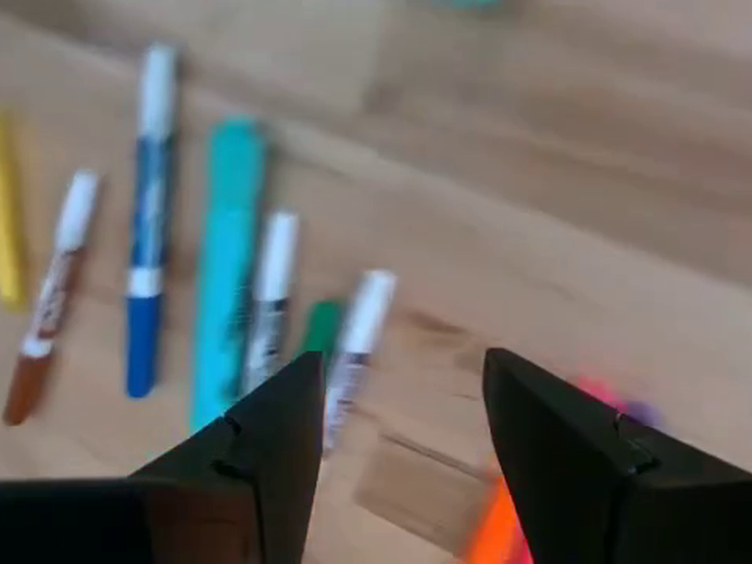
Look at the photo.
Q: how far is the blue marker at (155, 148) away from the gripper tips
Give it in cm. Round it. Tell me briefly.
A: Roughly 12 cm.
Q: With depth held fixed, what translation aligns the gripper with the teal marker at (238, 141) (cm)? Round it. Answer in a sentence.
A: The move is 5 cm left and 4 cm up.
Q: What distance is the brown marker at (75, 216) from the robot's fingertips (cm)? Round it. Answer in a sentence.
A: The gap is 16 cm.
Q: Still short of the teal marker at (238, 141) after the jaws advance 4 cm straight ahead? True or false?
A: True.
